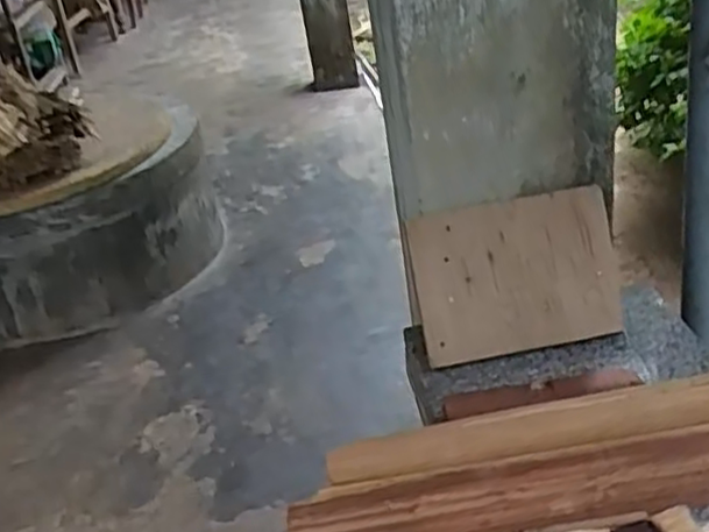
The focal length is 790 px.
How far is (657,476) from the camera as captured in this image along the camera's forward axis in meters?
0.60

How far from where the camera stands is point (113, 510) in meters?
1.57

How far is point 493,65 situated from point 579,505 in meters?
0.43

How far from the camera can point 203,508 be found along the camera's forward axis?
1560mm

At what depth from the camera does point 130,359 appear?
1.99 m

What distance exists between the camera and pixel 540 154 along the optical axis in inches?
33.03

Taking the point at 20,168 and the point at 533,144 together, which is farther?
the point at 20,168

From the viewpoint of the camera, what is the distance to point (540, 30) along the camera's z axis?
769 millimetres

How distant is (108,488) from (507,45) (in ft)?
4.12

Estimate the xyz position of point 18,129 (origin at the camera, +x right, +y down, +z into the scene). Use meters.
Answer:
(-0.786, -0.319, 1.945)

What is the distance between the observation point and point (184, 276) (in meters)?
2.21

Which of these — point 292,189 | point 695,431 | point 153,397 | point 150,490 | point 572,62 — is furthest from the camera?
point 292,189

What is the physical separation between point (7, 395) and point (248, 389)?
556 millimetres

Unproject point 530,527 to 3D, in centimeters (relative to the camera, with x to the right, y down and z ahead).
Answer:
(14.1, 20.9, 61.8)

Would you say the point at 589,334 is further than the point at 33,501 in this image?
No

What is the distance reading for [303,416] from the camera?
178.3 centimetres

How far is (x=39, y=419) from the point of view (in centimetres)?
185.2

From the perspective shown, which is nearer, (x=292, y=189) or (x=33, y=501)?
(x=33, y=501)

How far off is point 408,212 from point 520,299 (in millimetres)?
153

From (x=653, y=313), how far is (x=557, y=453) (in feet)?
0.97

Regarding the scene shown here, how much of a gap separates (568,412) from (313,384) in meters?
1.20

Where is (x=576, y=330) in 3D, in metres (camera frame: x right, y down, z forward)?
(0.238, 0.068, 0.826)

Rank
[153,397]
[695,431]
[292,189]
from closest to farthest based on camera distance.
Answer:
[695,431], [153,397], [292,189]
